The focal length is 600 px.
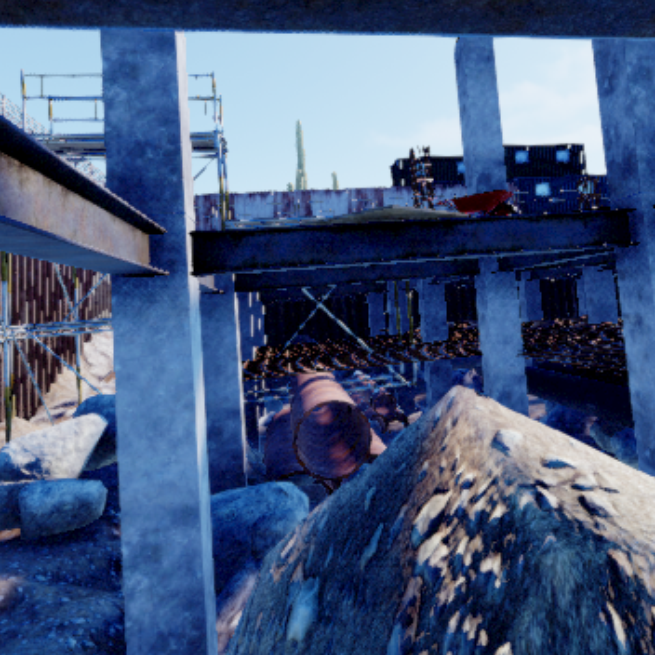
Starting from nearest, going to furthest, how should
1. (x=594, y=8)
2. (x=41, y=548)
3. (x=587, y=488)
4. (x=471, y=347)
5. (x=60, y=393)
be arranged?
(x=594, y=8)
(x=587, y=488)
(x=41, y=548)
(x=471, y=347)
(x=60, y=393)

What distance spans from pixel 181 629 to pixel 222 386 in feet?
17.0

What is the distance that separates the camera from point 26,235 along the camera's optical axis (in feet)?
8.30

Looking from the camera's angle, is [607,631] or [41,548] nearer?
[607,631]

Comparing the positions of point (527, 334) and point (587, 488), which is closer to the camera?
point (587, 488)

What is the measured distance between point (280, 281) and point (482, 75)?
17.7ft

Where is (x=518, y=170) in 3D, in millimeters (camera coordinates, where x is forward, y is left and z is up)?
(35574, -12191, 10047)

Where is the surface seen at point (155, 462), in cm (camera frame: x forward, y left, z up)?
(531, 134, -105)

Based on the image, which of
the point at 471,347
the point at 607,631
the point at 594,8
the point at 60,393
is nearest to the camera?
the point at 594,8

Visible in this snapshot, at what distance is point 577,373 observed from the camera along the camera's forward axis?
12.4 metres

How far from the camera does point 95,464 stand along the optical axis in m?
11.9

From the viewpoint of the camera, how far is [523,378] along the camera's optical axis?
10.6 meters

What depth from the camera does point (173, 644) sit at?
17.6 ft

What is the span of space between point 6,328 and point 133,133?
8.38 meters

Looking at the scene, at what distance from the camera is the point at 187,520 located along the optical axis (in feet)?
17.5

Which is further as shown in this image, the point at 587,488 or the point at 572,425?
the point at 572,425

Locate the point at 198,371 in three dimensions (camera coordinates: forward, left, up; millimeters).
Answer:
(5597, 1091, -342)

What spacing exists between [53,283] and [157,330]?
51.3 feet

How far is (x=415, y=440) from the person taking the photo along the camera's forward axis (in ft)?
9.88

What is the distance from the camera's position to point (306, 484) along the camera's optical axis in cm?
1320

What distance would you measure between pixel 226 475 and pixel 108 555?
2.34 m

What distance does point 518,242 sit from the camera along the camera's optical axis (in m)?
5.75

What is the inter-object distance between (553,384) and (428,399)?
397 cm
